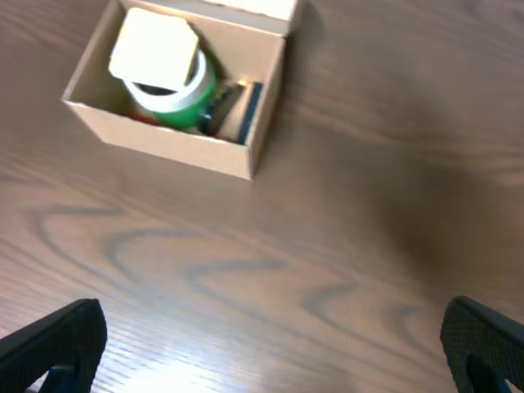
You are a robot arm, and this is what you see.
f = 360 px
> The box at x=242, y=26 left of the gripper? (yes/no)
yes
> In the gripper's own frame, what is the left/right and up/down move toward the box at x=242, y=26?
left 3.3 cm, then up 7.8 cm
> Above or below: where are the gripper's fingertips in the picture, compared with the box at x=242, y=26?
below
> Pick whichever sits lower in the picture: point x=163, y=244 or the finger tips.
the finger tips
